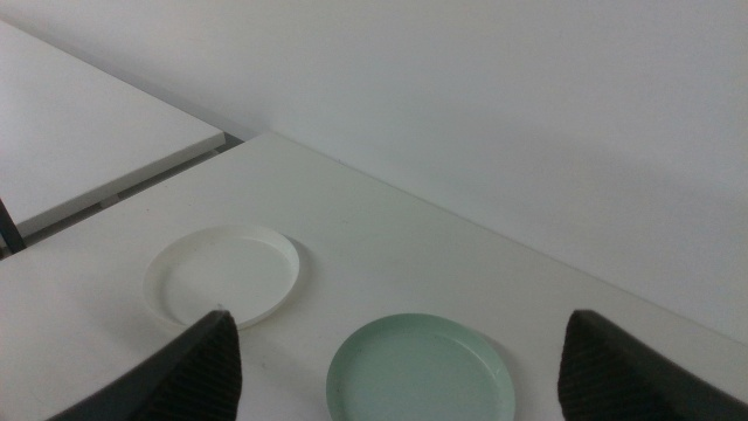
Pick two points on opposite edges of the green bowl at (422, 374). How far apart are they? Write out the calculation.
True size ≈ 18.4 cm
Opposite edges: (330, 367), (506, 367)
Apparent size = 506 - 330 = 176 px
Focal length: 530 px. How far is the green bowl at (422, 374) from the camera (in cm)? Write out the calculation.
Distance = focal length * true size / apparent size = 530 * 18.4 / 176 = 55.4 cm
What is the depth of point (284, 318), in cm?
61.5
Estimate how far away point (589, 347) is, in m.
0.105
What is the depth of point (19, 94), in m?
1.057
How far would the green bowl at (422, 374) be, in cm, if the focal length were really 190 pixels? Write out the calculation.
Distance = focal length * true size / apparent size = 190 * 18.4 / 176 = 19.9 cm
